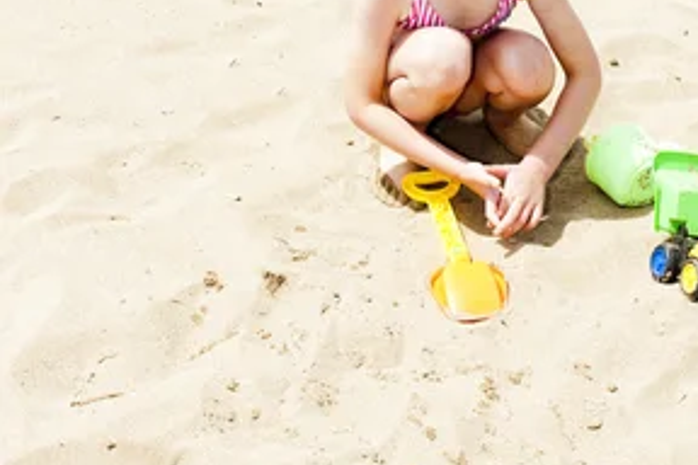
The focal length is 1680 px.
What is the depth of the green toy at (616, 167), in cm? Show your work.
Opposite edges: (622, 125), (622, 208)
Real span ≈ 17.9 cm
Apparent span = 208 − 125 = 83 px
Depth = focal length × real span / apparent span = 1680 × 17.9 / 83 = 362.3 cm
